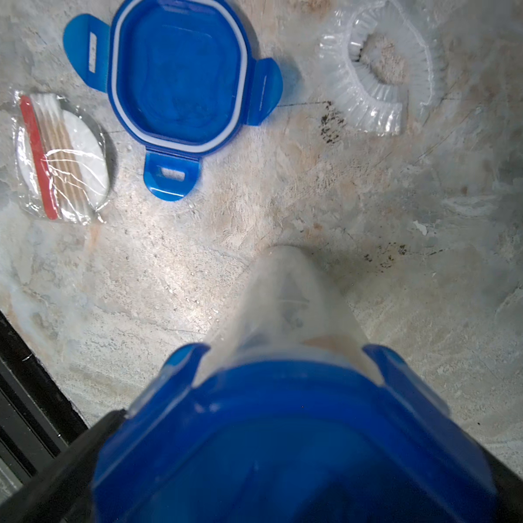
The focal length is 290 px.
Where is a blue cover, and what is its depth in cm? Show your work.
Location: (178, 73)
Edge pixels: (116, 115), (246, 35)
Size in pixels = sqrt((246 - 116)^2 + (115 - 35)^2) = 153 px
True size ≈ 8.8 cm
Depth = focal length * true size / size in pixels = 290 * 8.8 / 153 = 16.7 cm
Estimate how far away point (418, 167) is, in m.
0.186
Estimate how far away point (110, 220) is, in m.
0.199
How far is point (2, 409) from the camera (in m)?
0.233
